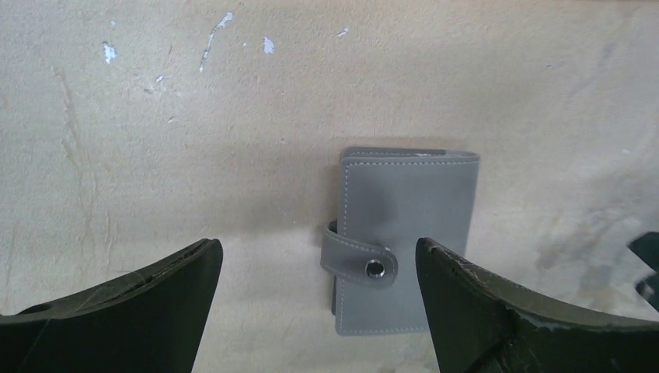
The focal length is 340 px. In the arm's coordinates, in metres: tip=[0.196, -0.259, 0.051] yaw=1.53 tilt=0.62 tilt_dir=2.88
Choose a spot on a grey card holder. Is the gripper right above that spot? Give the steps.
Grey card holder: pixel (406, 186)
Going straight down, the gripper lands at: (309, 219)
Error right in the image ≈ 0.049 m
Error up in the image ≈ 0.021 m
Image right, in the arm's axes = (cos(yaw), sin(yaw)) = (cos(1.53), sin(1.53)) = (0.041, 0.999)
Image up, in the arm's axes = (-sin(yaw), cos(yaw)) = (-0.999, 0.041)
Move = error right × image right + error up × image up = 0.049 × (0.041, 0.999) + 0.021 × (-0.999, 0.041) = (-0.019, 0.050) m
Target = tip + move = (0.196, -0.259) + (-0.019, 0.050) = (0.177, -0.209) m
Length of the move = √((-0.019)² + 0.050²) = 0.053 m
Lined up (within 0.02 m)? 0.053 ≥ 0.02, so no
